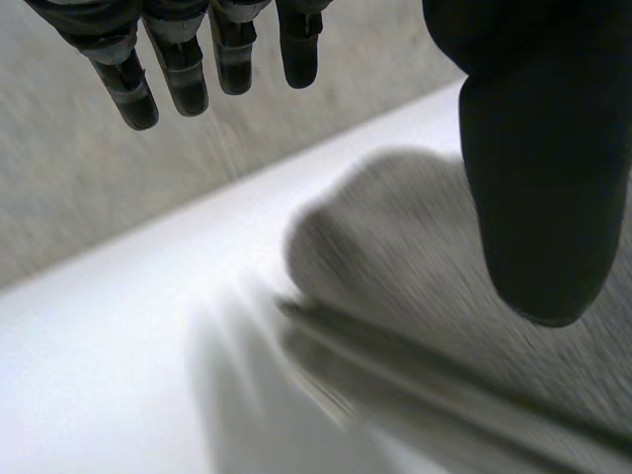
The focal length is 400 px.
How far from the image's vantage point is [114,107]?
0.562m

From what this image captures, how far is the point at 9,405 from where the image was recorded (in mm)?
344

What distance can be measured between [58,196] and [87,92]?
152 millimetres

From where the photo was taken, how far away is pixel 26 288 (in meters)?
0.544

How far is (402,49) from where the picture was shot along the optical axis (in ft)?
2.405

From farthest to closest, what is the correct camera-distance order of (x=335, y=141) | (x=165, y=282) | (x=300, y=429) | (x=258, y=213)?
(x=335, y=141) > (x=258, y=213) > (x=165, y=282) > (x=300, y=429)

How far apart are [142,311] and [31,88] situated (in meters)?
0.344

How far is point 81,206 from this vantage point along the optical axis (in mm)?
576

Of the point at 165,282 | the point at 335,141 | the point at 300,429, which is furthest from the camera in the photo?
the point at 335,141

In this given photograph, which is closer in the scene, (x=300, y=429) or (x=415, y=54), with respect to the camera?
(x=300, y=429)

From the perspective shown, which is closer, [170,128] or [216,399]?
[216,399]

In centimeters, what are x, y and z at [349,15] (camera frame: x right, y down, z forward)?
(5.8, -37.6, 67.4)

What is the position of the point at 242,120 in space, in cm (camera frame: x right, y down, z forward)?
(-11.9, -18.9, 64.3)

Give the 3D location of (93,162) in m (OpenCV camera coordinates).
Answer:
(-0.320, -0.107, 0.568)

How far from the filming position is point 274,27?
62.6 cm

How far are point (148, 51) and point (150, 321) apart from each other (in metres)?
0.390

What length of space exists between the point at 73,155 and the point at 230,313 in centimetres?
36.4

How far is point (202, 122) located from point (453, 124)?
0.389 metres

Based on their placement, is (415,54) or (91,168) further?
(415,54)

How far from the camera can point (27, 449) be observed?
0.306 metres

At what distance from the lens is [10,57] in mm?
498

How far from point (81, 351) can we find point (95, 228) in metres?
0.260

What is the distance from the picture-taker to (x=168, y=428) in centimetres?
29.7
